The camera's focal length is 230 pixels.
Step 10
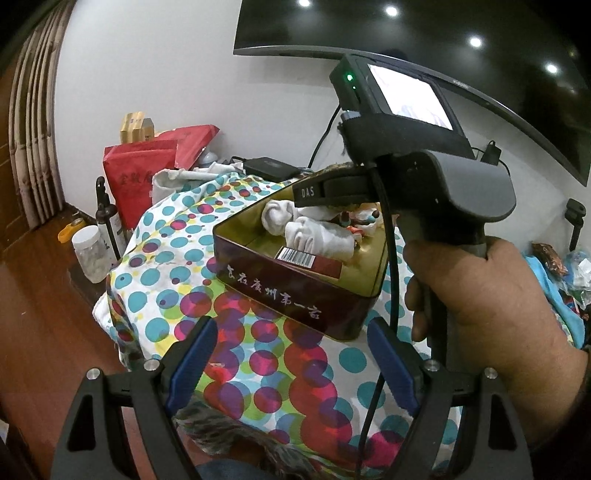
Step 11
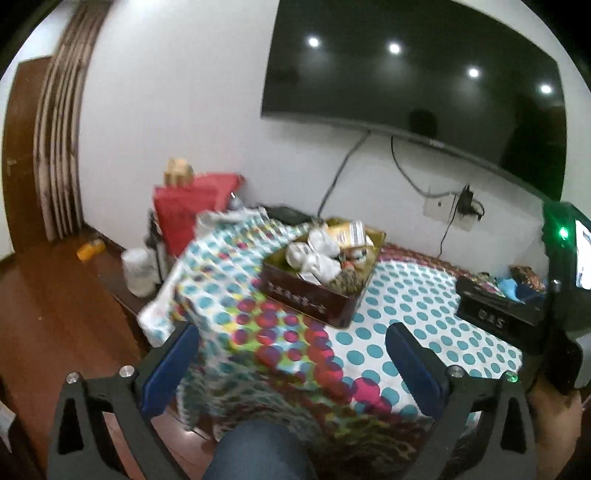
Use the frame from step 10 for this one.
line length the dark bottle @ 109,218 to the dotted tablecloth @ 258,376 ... 0.434 metres
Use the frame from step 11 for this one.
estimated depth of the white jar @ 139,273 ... 0.478 metres
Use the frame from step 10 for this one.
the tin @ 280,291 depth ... 0.186 metres
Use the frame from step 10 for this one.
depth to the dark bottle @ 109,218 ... 0.350 metres
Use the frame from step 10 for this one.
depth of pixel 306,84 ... 0.432 metres
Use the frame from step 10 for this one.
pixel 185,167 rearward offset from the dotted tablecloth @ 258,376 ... 0.330 metres
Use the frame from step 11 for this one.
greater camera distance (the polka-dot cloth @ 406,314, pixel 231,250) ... pixel 231,250
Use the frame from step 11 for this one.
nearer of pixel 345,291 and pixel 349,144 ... pixel 345,291
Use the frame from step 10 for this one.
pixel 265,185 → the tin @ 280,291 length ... 0.316 metres
